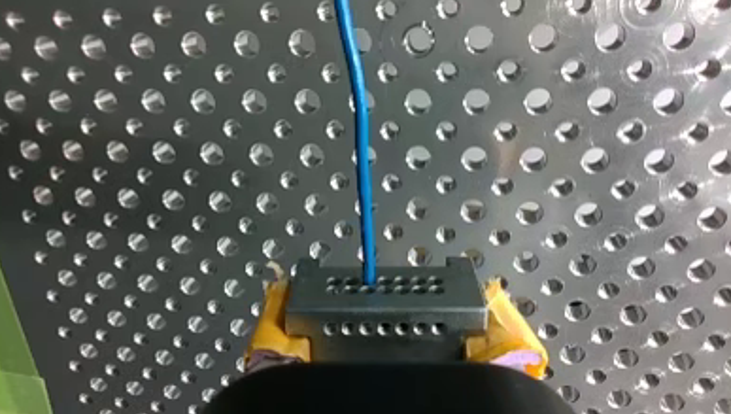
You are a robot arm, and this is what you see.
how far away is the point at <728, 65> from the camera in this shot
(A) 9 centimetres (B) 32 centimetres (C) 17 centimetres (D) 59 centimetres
C
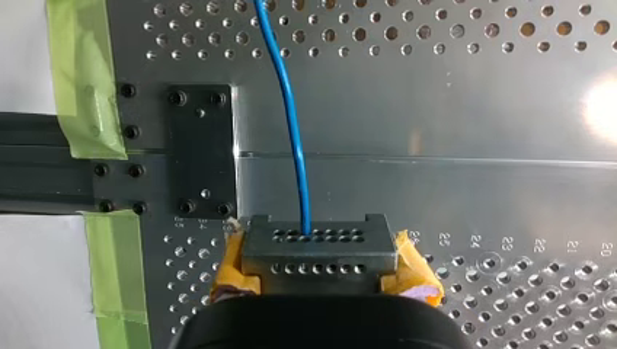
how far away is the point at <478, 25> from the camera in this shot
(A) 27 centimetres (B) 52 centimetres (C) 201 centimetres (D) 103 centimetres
A
